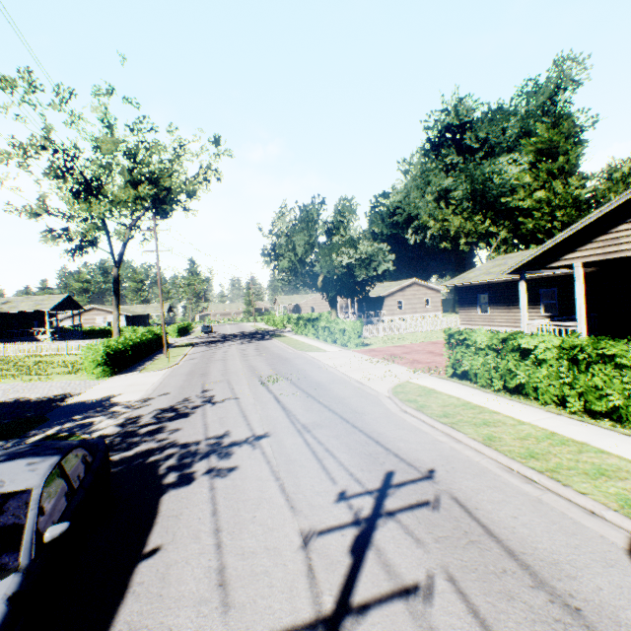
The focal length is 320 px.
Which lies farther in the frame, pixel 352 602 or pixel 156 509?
pixel 156 509

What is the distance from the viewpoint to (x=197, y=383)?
1623cm

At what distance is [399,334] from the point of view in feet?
105

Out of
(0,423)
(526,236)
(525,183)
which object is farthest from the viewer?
(525,183)

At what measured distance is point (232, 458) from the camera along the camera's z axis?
7.58 metres

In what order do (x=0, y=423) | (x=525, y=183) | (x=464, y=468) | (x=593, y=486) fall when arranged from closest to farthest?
(x=593, y=486)
(x=464, y=468)
(x=0, y=423)
(x=525, y=183)

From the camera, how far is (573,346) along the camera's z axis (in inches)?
340

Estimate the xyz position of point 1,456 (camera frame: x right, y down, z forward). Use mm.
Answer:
(-4526, 2039, 4547)

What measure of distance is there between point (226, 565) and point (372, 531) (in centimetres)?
216

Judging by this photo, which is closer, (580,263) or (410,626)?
(410,626)

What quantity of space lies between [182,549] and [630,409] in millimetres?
9919

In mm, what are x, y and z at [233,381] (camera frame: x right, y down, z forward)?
(-4204, 3348, 16109)

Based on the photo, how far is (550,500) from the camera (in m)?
5.29

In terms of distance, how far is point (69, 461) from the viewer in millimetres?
4820

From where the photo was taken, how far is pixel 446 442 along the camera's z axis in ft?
25.2

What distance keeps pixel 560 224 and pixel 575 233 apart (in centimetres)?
3629

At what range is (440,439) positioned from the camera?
7.86 metres

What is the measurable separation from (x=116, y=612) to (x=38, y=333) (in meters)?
59.6

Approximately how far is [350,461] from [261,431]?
3.17 m

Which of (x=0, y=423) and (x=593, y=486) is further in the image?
(x=0, y=423)

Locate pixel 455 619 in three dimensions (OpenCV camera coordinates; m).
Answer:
(1.52, 3.31, 3.44)

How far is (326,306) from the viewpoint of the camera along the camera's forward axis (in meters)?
79.6

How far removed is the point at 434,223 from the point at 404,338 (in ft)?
117
